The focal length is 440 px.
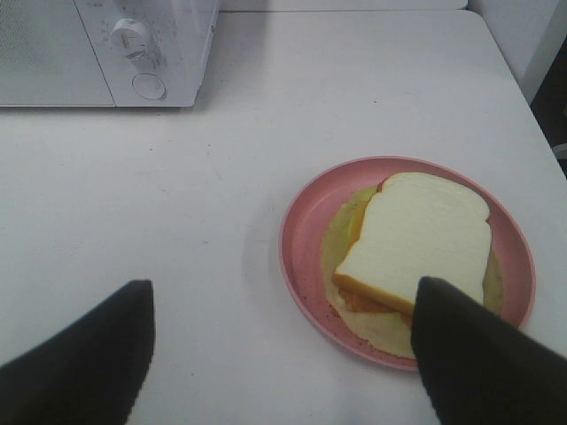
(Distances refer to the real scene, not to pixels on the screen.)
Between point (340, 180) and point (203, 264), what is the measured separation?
156 mm

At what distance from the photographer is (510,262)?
0.384 metres

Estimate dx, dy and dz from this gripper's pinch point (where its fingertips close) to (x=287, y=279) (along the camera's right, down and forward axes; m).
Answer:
(0.003, 0.038, 0.244)

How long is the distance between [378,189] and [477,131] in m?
0.194

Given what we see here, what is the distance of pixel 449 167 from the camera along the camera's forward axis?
18.84 inches

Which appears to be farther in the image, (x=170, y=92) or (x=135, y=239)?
(x=170, y=92)

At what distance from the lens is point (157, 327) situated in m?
0.371

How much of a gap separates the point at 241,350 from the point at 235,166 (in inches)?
8.00

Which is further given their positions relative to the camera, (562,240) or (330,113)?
(330,113)

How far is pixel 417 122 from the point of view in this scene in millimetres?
525

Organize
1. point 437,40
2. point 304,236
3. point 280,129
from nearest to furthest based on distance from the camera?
point 304,236
point 280,129
point 437,40

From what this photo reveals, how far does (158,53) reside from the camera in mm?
466

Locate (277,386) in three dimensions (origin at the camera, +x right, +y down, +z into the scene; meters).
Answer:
(-0.004, 0.146, 0.338)

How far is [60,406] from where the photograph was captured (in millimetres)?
71

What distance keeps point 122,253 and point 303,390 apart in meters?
0.206

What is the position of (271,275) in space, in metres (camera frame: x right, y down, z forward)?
(-0.011, 0.073, 0.398)

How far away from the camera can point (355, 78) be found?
0.581 meters

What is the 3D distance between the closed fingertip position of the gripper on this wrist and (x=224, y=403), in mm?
249

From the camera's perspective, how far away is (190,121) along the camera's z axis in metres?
0.531

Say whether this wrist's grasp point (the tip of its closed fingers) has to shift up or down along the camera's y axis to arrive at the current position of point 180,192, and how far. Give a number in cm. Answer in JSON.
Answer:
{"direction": "up", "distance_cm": 3.4}

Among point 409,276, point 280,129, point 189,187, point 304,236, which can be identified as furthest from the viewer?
point 280,129

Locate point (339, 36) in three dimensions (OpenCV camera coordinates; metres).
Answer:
(0.082, -0.229, 0.644)

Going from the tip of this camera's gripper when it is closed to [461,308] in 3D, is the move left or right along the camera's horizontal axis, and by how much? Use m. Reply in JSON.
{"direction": "right", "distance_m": 0.039}

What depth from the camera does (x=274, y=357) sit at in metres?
0.352

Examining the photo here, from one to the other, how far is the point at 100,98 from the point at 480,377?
51.9 centimetres

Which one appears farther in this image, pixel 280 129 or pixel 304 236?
pixel 280 129

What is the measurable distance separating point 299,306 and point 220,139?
9.24 inches
